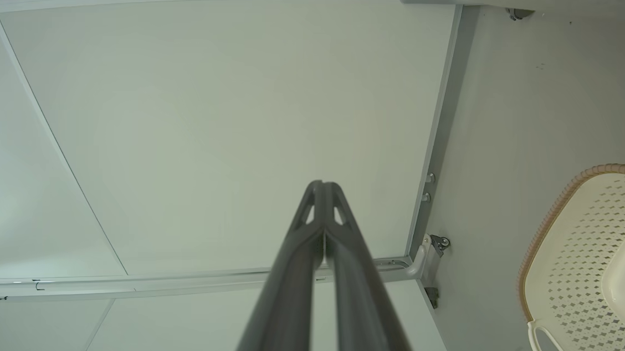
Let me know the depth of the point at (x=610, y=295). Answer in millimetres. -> 404 mm.
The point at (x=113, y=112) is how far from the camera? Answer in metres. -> 0.767 m.
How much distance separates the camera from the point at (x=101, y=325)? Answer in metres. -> 0.897 m.
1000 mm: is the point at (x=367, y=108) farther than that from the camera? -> No.
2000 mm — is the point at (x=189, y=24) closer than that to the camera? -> Yes.
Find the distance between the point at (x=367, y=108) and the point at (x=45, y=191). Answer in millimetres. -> 1096 mm.
